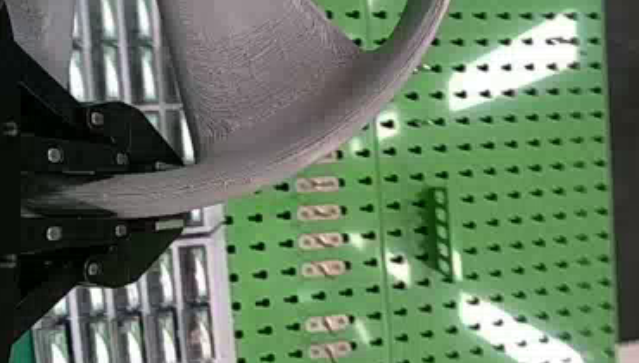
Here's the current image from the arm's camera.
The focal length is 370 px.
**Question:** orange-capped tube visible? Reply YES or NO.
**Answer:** NO

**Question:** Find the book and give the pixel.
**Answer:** not in frame

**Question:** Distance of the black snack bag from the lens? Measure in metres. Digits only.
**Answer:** can't see any black snack bag

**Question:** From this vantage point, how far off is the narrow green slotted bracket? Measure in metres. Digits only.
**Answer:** 0.641

